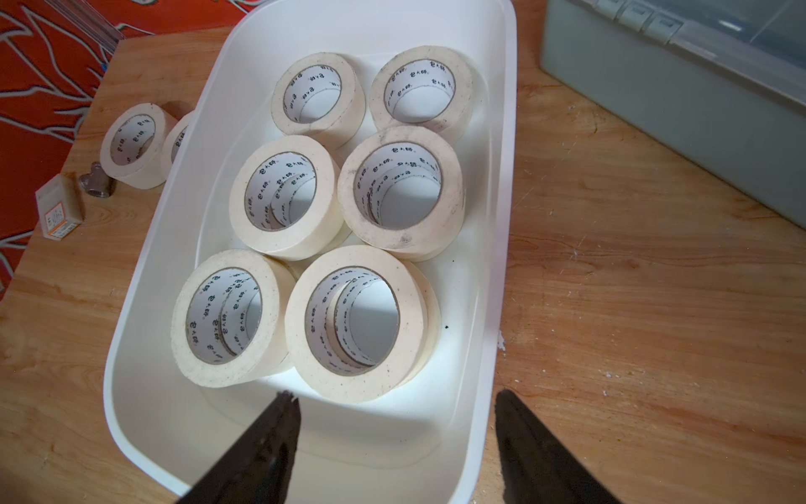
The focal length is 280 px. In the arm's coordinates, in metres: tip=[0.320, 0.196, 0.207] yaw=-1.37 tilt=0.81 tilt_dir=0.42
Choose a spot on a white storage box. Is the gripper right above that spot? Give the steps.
White storage box: at (396, 448)
Going straight down, the gripper lands at: (440, 368)
Gap right in the picture ~ -0.041 m
Gap up in the picture ~ -0.063 m
Picture right, in the arm's axes = (cos(yaw), sin(yaw)) = (cos(-1.37), sin(-1.37)) = (0.199, -0.980)
Picture up, in the arm's axes = (-sin(yaw), cos(yaw)) = (0.980, 0.199)
Move = gap right * picture right + gap up * picture up = -0.041 * (0.199, -0.980) + (-0.063) * (0.980, 0.199) = (-0.070, 0.028) m
Target = tip + move = (0.320, 0.196) + (-0.070, 0.028) = (0.250, 0.224) m
Length of the move = sqrt((-0.070)**2 + 0.028**2) = 0.075 m
Lined up (within 0.02 m)? 0.075 >= 0.02, so no
